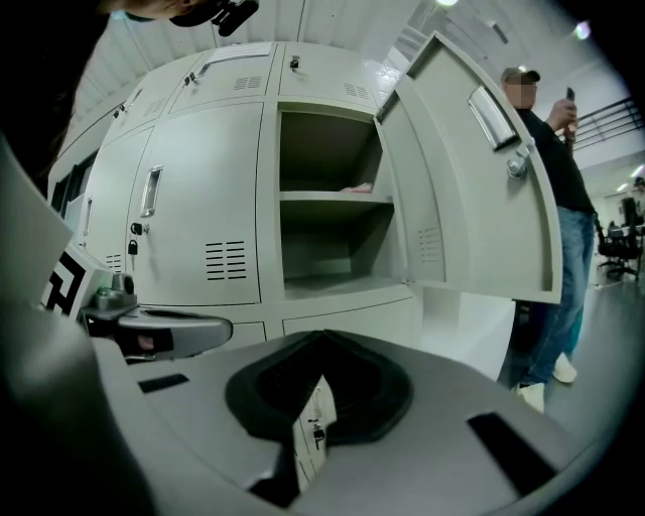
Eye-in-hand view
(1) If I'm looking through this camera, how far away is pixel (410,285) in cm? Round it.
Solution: 29
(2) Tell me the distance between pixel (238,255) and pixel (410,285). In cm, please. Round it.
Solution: 33
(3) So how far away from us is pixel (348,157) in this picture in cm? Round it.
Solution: 51
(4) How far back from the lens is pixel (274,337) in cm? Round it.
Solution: 23
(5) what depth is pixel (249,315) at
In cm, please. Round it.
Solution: 22
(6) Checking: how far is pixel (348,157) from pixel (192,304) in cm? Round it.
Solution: 63
